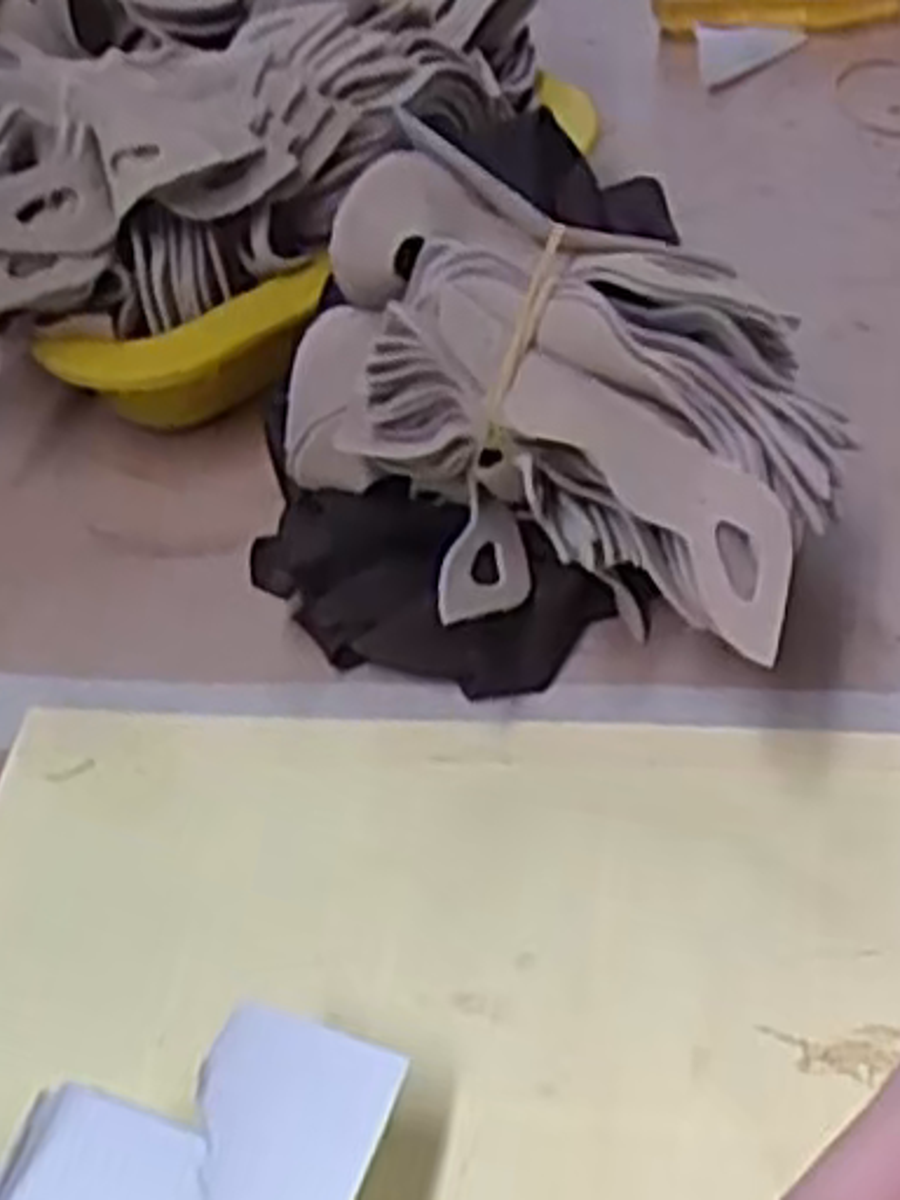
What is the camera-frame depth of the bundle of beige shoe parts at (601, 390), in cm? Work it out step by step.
Edges: (285, 422), (847, 426)
Physical size across the line of sight ≈ 13.7 cm
Size in pixels = √((847 − 285)² + (426 − 422)²) = 562 px
Focal length ≈ 1450 px
Depth = focal length × physical size / size in pixels = 1450 × 13.7 / 562 = 35.3 cm
